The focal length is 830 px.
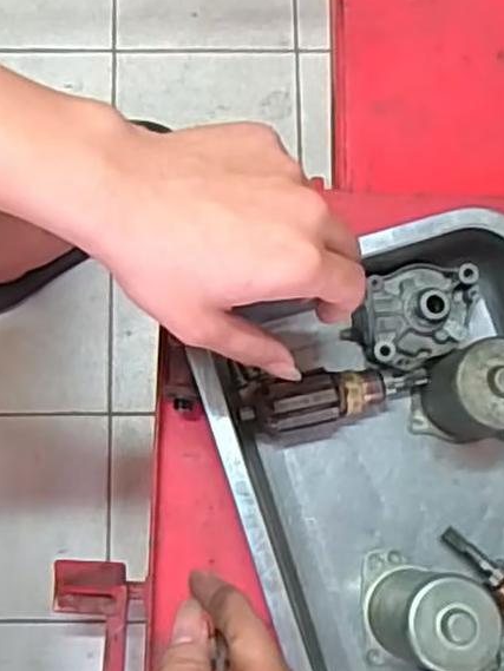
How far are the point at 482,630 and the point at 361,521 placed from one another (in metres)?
0.10

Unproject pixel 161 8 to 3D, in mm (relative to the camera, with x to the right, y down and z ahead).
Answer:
(-102, -358, 912)

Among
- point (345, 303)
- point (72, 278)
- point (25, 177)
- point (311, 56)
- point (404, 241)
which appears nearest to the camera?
point (25, 177)

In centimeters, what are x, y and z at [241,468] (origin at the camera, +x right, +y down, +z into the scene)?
(-0.7, 7.3, 45.1)

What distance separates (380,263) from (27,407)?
0.45m

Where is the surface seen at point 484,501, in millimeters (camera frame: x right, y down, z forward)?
(135, 99, 502)

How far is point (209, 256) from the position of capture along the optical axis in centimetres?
34.1

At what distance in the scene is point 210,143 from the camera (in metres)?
0.35

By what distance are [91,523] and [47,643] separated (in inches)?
4.65

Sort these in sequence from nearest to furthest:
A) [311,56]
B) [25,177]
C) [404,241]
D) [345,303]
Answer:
[25,177] → [345,303] → [404,241] → [311,56]

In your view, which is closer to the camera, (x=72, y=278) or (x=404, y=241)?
(x=404, y=241)

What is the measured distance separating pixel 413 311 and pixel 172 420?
0.15 metres

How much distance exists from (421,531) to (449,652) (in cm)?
9.2

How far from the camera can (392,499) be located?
19.59 inches

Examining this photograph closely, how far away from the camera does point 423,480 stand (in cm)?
50.2

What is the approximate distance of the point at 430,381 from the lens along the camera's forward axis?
0.49m

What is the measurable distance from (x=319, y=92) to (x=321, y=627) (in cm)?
62.1

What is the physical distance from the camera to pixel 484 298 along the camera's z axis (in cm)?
51.5

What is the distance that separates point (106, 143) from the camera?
32.7 centimetres

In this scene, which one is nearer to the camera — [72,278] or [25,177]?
[25,177]

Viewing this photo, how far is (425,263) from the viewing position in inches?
19.84

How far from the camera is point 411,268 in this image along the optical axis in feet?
1.65
